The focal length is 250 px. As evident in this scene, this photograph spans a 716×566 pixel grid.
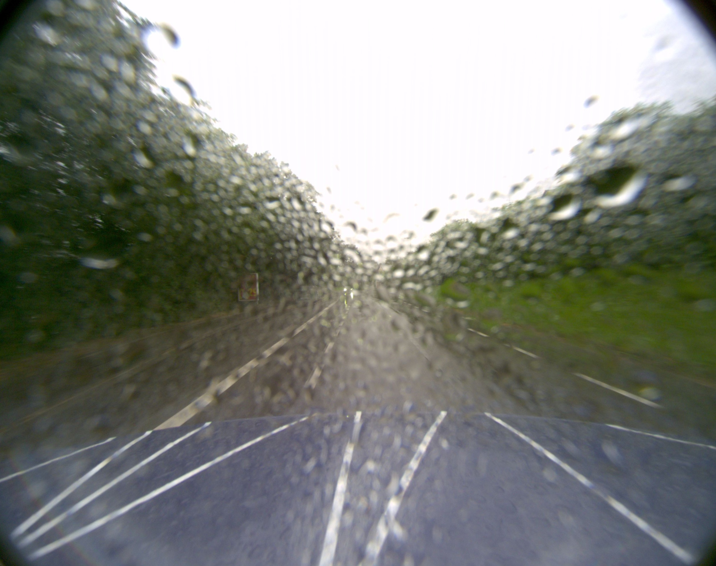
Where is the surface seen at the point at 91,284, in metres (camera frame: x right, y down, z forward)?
(-7.57, -0.04, 7.11)

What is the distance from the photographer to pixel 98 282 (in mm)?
7202

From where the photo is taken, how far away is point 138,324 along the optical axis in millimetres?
8458

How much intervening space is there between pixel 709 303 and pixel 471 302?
7.72 m

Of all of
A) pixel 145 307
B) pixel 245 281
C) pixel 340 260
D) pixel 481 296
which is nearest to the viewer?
pixel 145 307

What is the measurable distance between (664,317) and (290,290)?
26762 mm

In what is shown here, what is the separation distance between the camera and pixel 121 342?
24.2 feet

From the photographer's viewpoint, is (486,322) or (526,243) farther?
(526,243)

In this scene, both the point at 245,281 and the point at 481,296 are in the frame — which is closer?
the point at 481,296

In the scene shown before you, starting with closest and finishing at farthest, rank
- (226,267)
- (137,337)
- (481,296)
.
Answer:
(137,337), (481,296), (226,267)

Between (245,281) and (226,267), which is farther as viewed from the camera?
(245,281)

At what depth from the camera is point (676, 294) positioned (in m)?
5.28

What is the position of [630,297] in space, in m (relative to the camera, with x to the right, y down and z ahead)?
(6.53, 0.29, 6.05)

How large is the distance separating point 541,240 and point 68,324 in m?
15.0

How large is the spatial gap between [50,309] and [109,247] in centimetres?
238

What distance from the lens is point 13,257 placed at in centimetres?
492

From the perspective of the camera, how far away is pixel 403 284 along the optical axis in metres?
41.9

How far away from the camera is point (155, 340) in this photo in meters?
7.99

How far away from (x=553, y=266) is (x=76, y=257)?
14943mm

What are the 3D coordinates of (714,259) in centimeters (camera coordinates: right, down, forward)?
(735, -54, 521)

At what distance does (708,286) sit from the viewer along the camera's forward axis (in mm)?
5040

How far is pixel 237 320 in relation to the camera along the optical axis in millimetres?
12095

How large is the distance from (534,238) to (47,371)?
48.5 feet
